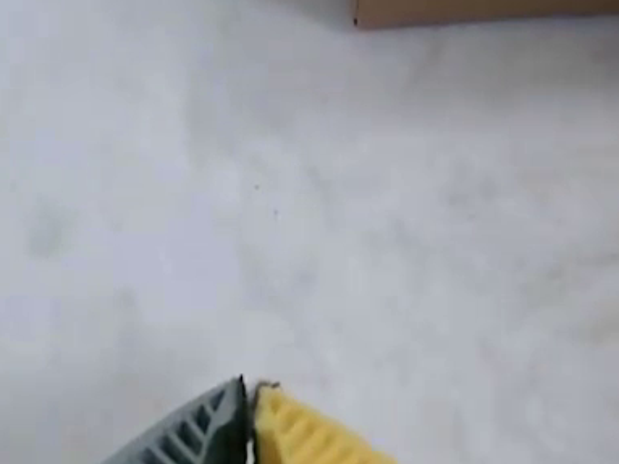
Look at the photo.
**Question:** 39 cm: is the point at (571, 131) farther than that from the camera? Reply YES or NO.
**Answer:** NO

**Question:** Find the distance between the point at (348, 244) and the camera.
**Answer:** about 17.2 cm

**Question:** What depth does the camera see the point at (472, 440) at?
**Answer:** about 15.5 cm

**Question:** How far from the point at (472, 440) is the point at (126, 338)?
**Answer:** about 7.9 cm

**Question:** The point at (92, 105) or the point at (126, 338): which one is nearer the camera?
**Answer:** the point at (126, 338)

**Question:** What's the distance to the point at (254, 337) from the camera position?
**Answer:** about 16.3 cm

**Question:** Tell me the distance between the point at (526, 256) and the point at (571, 131).
**Answer:** about 3.5 cm

**Question:** Looking at this photo, what's the depth of the point at (526, 256)?
**Answer:** about 17.1 cm

